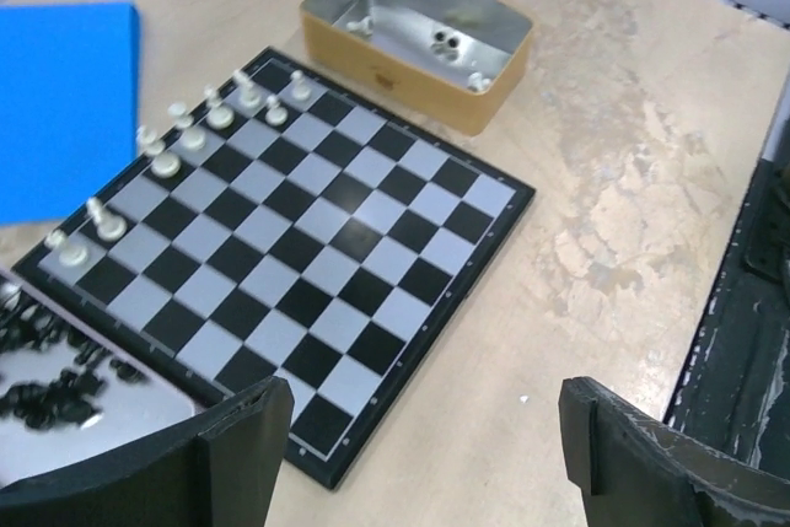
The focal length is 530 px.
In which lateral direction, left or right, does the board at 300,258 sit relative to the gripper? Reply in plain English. Easy: left.
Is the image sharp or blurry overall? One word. Blurry
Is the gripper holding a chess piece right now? No, there's nothing between the gripper fingers.
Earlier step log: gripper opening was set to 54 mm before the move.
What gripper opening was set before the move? It was set to 54 mm.
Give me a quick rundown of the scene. A black and white checkered chessboard sits on a worn, light-coloured surface, with some white pieces set along one side. A tray of black pieces is at the lower left, and an open tan container with a few white pieces is at the top. There's also a flat blue item at the upper left, and two dark gripper fingers show at the bottom.
